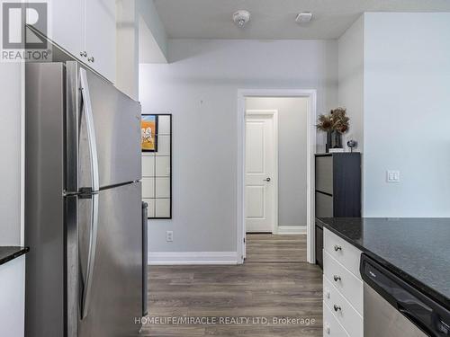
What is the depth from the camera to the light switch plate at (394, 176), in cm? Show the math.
Edges: (386, 176), (400, 176)
Physical size across the view ~ 14.1 cm
Size in the image = 400 - 386 = 14 px
Focal length ~ 300 px
Depth = focal length * physical size / size in the image = 300 * 14.1 / 14 = 302.1 cm
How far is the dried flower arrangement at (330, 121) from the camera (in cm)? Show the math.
Edges: (316, 120), (349, 120)
Physical size across the view ~ 37.0 cm
Size in the image = 349 - 316 = 33 px
Depth = focal length * physical size / size in the image = 300 * 37.0 / 33 = 336.4 cm
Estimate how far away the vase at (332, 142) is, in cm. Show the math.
Edges: (328, 131), (328, 152)
Physical size across the view ~ 23.8 cm
Size in the image = 152 - 131 = 21 px
Depth = focal length * physical size / size in the image = 300 * 23.8 / 21 = 340.0 cm
